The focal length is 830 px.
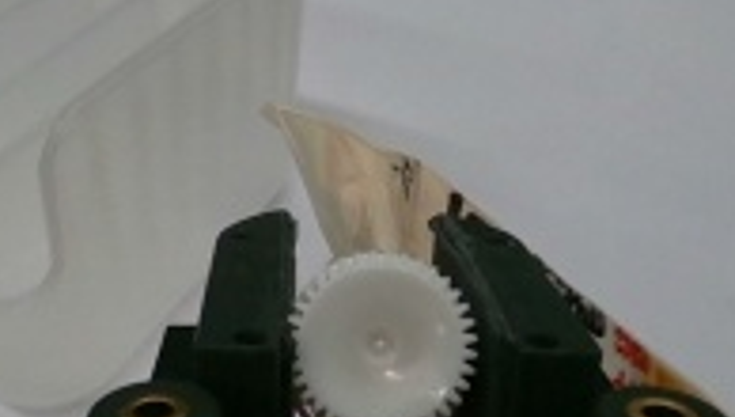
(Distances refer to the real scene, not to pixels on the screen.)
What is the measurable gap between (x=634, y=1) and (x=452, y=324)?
1.127ft

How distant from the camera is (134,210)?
19.3 cm

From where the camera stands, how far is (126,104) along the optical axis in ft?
0.574

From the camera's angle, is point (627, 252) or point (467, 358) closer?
point (467, 358)

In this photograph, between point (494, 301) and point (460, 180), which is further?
point (460, 180)

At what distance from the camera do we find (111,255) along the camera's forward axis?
19.0 cm

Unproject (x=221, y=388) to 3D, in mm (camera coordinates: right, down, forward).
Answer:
(-13, 16, 74)

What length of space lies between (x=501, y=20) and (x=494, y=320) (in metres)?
0.315

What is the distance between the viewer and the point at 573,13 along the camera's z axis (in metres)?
0.386

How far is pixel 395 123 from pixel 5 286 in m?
0.158

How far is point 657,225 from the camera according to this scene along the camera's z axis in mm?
276

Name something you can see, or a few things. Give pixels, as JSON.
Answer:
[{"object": "small printed pouch", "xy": [361, 187]}]

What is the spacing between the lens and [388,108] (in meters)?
0.325

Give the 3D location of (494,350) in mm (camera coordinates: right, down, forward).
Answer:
(12, 14, 81)

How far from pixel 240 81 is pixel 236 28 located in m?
0.016

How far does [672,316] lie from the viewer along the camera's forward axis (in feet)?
0.805

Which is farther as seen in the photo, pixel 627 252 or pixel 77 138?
pixel 627 252

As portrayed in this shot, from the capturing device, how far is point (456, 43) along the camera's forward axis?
36.3 cm
